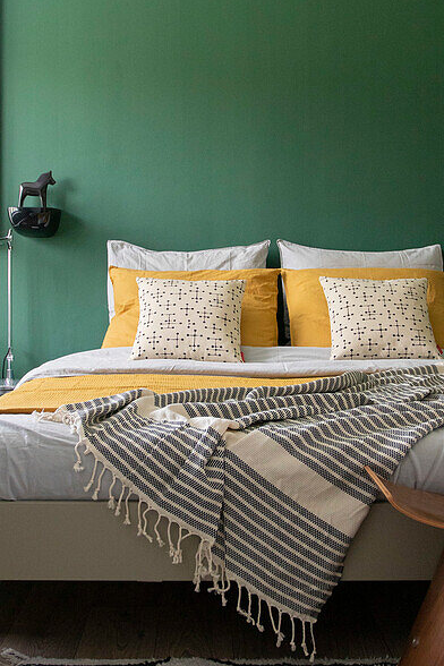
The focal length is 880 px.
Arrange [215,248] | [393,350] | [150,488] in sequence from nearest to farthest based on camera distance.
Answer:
[150,488]
[393,350]
[215,248]

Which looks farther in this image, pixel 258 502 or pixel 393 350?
pixel 393 350

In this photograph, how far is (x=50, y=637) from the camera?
2.35 m

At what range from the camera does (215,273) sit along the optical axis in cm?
392

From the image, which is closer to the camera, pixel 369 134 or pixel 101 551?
pixel 101 551

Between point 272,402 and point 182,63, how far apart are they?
2355 millimetres

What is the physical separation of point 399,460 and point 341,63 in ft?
8.78

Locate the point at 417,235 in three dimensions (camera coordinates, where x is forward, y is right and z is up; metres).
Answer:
(4.31, 0.96, 0.48)

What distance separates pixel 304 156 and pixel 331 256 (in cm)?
56

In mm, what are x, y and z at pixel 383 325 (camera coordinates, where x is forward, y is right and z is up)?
(3548, 653, 30)

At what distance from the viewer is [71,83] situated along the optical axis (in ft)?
14.0

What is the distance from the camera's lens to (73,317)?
4.29 meters

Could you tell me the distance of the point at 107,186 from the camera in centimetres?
428

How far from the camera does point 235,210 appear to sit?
429 cm

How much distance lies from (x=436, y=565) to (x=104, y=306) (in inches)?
97.9

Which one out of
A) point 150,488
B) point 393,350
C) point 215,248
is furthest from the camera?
point 215,248

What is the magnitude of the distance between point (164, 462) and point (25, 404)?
59 cm

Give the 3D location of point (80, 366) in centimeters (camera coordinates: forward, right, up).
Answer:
(320, -52, -12)

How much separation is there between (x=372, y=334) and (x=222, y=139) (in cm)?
136

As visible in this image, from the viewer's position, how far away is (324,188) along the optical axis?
430 cm

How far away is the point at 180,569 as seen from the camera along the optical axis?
2165 millimetres

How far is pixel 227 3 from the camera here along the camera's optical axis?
4.26m

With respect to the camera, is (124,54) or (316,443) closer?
(316,443)
